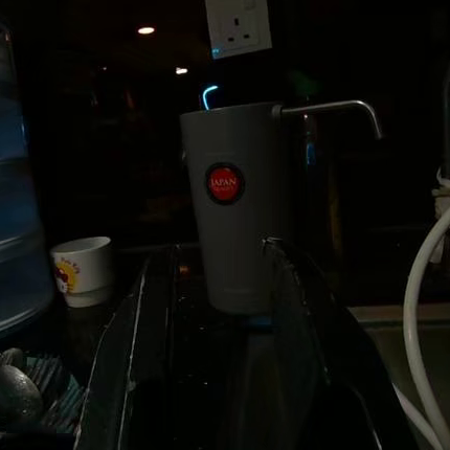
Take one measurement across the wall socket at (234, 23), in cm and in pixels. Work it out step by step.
True size: about 8.1 cm
Endpoints: (208, 28), (268, 17)
Size in the image = sqrt((268 - 208)^2 + (28 - 17)^2) = 61 px
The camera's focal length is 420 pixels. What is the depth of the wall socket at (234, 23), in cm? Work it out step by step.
Distance = focal length * true size / size in the image = 420 * 8.1 / 61 = 55.8 cm
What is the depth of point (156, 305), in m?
0.078
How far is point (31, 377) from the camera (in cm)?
33.7
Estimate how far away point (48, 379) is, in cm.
34.3
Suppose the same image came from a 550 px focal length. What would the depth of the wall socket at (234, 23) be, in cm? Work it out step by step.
Distance = focal length * true size / size in the image = 550 * 8.1 / 61 = 73.0 cm
